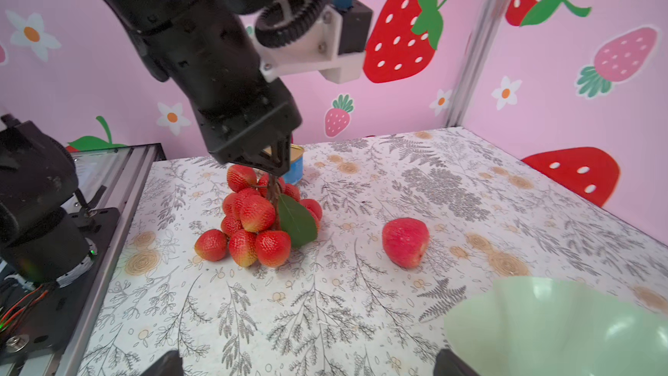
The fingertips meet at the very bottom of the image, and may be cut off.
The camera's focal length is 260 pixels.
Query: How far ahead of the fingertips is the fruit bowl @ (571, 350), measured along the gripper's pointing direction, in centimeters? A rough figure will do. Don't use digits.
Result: eight centimetres
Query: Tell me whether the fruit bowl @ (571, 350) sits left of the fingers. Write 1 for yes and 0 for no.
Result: 0
